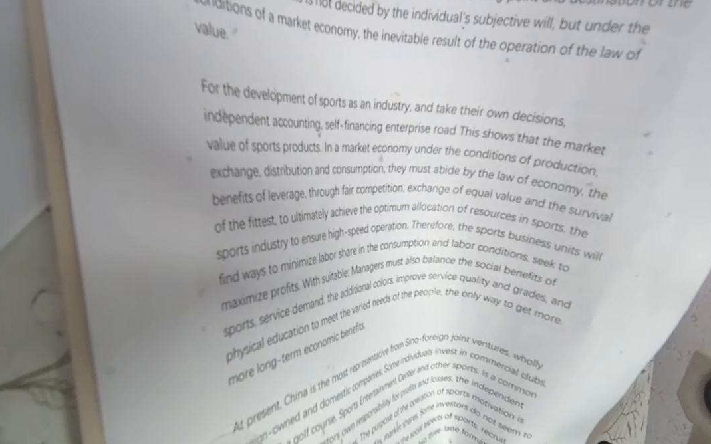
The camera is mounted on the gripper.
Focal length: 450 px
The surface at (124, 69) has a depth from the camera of 9.4 cm.
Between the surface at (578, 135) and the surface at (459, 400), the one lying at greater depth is the surface at (459, 400).
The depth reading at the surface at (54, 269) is 8.3 cm.
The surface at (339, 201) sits 14.3 cm from the camera.
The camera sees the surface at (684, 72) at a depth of 15.3 cm.
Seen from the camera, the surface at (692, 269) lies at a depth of 17.5 cm.
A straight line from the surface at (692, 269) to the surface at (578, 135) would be 6.4 cm long.
